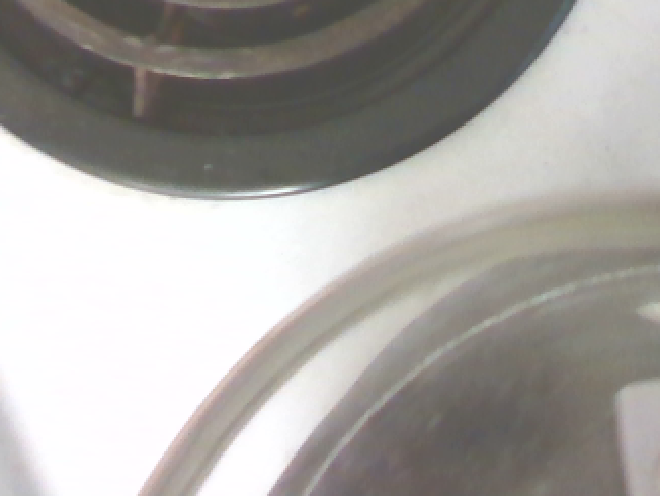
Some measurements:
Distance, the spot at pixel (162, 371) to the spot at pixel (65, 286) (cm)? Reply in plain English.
The real-world distance between the spot at pixel (162, 371) and the spot at pixel (65, 286) is approximately 3.0 cm.
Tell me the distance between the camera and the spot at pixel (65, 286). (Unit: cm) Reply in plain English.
The spot at pixel (65, 286) has a depth from the camera of 29.2 cm.
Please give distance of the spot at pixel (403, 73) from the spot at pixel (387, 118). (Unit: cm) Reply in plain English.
The real-world distance between the spot at pixel (403, 73) and the spot at pixel (387, 118) is approximately 1.1 cm.
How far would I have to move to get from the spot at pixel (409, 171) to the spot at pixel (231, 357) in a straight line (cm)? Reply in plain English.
The actual distance between the spot at pixel (409, 171) and the spot at pixel (231, 357) is close to 6.0 cm.
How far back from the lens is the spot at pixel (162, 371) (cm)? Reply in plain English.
The spot at pixel (162, 371) is at a depth of 28.8 cm.
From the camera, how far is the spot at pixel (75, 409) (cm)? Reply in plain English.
By my estimate, the spot at pixel (75, 409) is 28.9 cm from the camera.
